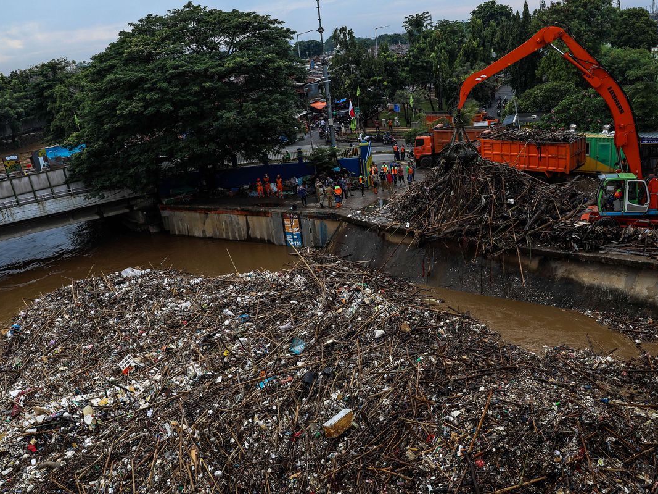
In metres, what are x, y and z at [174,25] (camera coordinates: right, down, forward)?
(-7.73, -11.10, 25.28)

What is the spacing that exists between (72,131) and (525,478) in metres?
35.5

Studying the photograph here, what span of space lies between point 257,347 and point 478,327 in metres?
5.78

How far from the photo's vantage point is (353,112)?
99.8 ft

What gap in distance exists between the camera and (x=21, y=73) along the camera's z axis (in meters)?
58.3

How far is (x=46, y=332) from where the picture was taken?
14877 millimetres

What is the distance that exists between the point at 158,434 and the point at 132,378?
91.8 inches

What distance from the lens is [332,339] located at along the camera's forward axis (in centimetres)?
1195

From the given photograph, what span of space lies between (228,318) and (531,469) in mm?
8391

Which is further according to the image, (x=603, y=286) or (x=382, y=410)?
(x=603, y=286)

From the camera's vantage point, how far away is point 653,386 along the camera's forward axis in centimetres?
991

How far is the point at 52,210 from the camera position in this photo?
24858 mm

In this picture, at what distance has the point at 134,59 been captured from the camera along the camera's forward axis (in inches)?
970

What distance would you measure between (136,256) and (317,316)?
49.9 feet

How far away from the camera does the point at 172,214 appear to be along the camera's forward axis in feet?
88.9

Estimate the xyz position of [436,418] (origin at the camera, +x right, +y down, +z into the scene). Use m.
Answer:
(1.98, 3.13, 9.08)

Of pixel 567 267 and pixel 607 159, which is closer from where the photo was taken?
pixel 567 267

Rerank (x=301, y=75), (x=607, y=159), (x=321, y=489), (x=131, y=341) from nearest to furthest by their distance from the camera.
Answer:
(x=321, y=489)
(x=131, y=341)
(x=607, y=159)
(x=301, y=75)

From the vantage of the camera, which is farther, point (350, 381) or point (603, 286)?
point (603, 286)

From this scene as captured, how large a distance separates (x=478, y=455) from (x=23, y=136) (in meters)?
55.4

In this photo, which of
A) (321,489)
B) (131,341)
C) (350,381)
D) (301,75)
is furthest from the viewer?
(301,75)

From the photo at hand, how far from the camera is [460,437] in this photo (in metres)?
8.47

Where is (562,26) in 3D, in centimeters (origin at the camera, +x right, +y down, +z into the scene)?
(1904, -1795, 4025)
